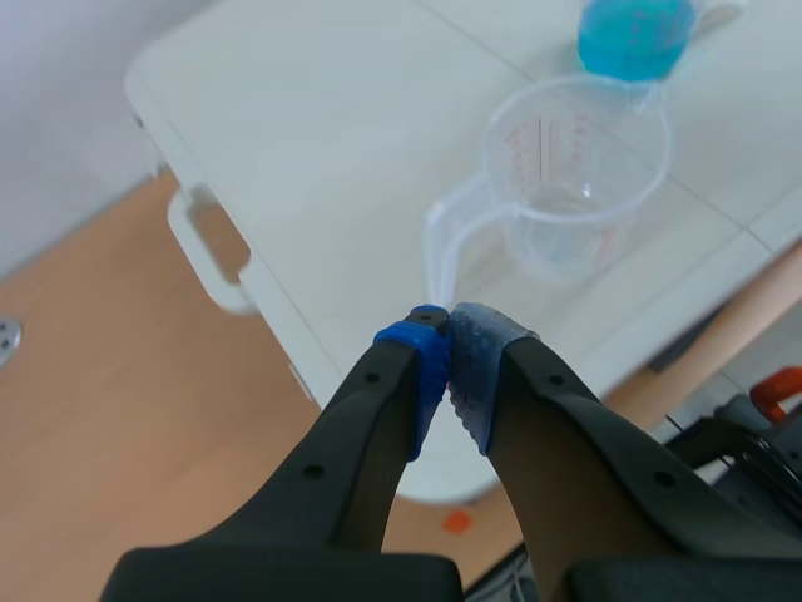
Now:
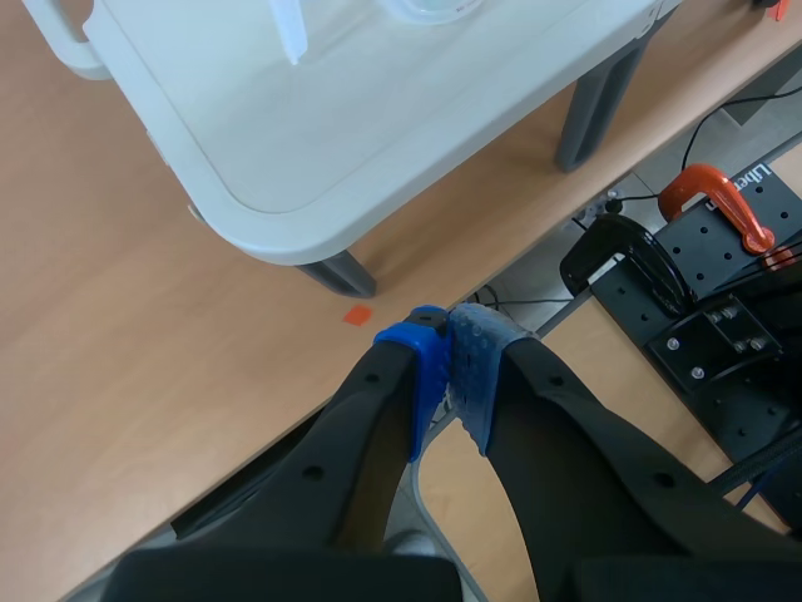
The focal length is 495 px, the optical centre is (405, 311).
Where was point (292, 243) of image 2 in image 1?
[445, 490]
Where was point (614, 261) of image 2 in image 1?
[724, 464]
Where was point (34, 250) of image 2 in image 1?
[124, 445]
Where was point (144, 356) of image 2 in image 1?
hidden
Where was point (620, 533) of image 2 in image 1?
on the gripper
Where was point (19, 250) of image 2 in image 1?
[109, 445]
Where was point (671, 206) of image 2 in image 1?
[766, 402]
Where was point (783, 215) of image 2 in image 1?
out of view
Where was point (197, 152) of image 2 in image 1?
hidden
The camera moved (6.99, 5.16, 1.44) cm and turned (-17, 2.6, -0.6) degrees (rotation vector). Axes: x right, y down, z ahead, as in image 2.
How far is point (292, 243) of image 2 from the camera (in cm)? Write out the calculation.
In image 1: (445, 490)
Lens distortion: small
Corrected for the turn = (445, 490) rotated by (17, -2.6, 0.6) degrees = (420, 336)
Parallax in x = 420 − 292 = 128 px
Pixels from centre = 420 − 405 = 15 px
Depth = (focal length × move right − pixels from centre × move ahead) / parallax = (495 × 6.99 − 15 × 1.44) / 128 = (3460.05 − 21.6) / 128 = 3438.45 / 128 = 26.9 cm
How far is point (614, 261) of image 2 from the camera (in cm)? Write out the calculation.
In image 1: (724, 464)
Lens distortion: small
Corrected for the turn = (724, 464) rotated by (17, -2.6, 0.6) degrees = (679, 313)
Parallax in x = 679 − 614 = 65 px
Pixels from centre = 679 − 405 = 274 px
Depth = (focal length × move right − pixels from centre × move ahead) / parallax = (495 × 6.99 − 274 × 1.44) / 65 = (3460.05 − 394.56) / 65 = 3065.49 / 65 = 47.2 cm
